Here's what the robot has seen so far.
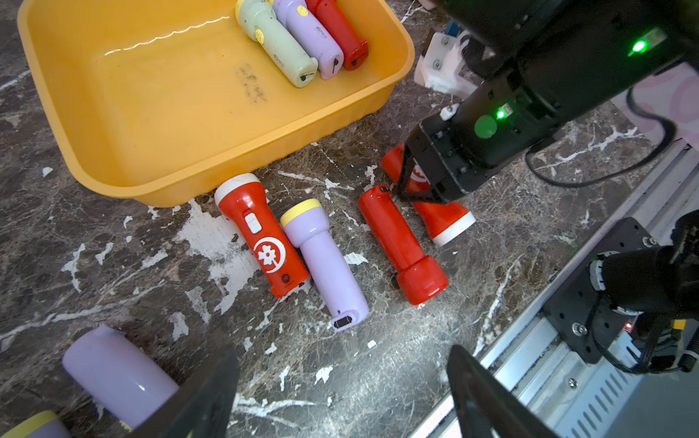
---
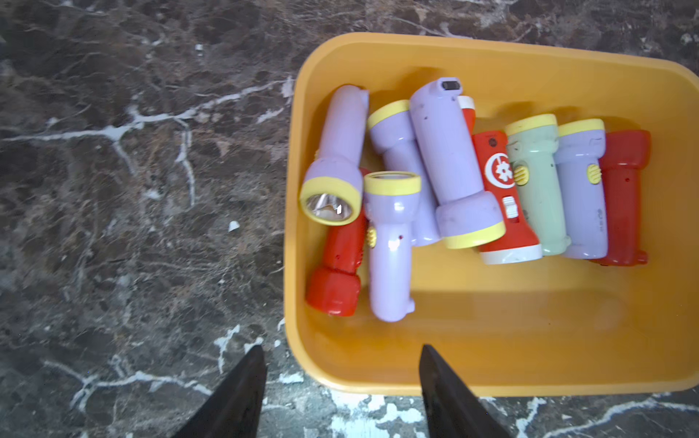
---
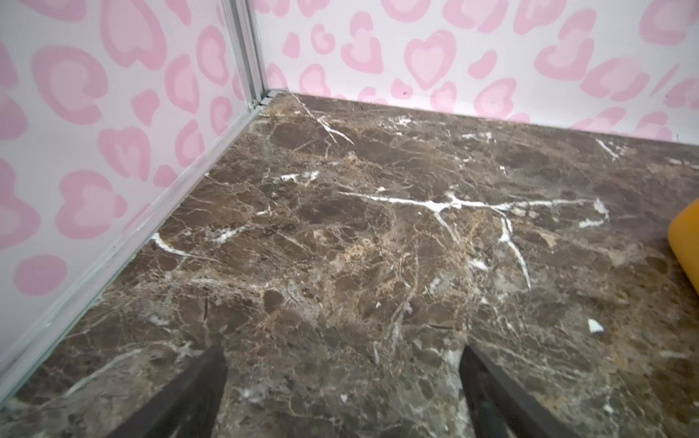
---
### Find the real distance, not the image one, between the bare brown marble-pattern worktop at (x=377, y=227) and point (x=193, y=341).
It comes to 166 mm.

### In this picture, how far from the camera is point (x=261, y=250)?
Roughly 215 mm from the viewpoint.

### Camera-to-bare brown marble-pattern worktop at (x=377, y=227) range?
About 234 mm from the camera.

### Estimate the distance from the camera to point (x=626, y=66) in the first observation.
It's roughly 118 mm from the lens.

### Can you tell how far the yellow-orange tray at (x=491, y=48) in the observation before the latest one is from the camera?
Its depth is about 191 mm.

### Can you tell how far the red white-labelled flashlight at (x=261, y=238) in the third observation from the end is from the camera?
I'd estimate 233 mm.

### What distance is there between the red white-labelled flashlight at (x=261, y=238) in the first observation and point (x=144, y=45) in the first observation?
Around 289 mm, point to point.

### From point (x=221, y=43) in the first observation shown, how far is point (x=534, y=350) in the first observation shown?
521 mm or so.

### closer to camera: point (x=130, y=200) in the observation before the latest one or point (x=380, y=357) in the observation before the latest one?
That would be point (x=380, y=357) in the observation before the latest one.

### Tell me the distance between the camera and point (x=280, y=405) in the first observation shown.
About 226 mm from the camera.

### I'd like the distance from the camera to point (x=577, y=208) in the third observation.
253 mm or so.

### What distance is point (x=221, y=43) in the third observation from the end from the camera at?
Estimated at 329 mm.

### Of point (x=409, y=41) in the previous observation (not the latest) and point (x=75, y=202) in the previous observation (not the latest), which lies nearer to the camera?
Point (x=409, y=41) in the previous observation (not the latest), I think.

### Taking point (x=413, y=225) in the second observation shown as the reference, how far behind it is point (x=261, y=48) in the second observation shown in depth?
Depth difference is 36 mm.

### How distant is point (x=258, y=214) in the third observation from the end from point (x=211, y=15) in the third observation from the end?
My estimate is 282 mm.

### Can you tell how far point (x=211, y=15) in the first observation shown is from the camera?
Roughly 327 mm.

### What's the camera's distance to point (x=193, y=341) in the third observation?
It's roughly 168 mm from the lens.

